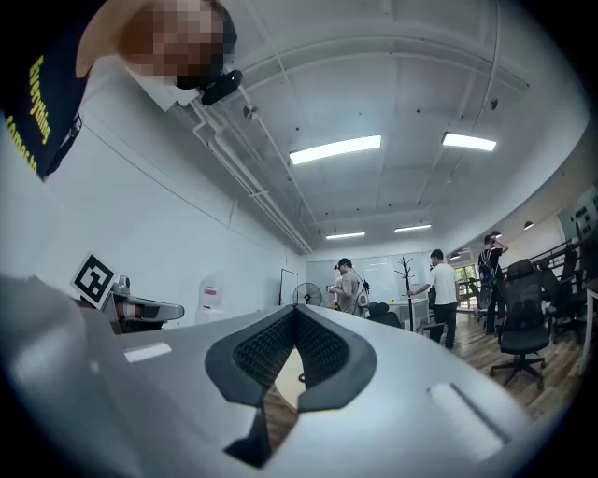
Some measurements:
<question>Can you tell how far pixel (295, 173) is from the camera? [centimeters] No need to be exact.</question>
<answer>314 cm</answer>
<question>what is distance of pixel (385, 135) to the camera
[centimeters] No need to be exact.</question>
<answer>204 cm</answer>
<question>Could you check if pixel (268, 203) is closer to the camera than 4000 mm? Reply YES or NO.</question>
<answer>YES</answer>
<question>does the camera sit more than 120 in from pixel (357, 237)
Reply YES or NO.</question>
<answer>YES</answer>
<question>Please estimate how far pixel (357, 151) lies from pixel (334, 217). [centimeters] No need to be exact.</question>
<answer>247 cm</answer>
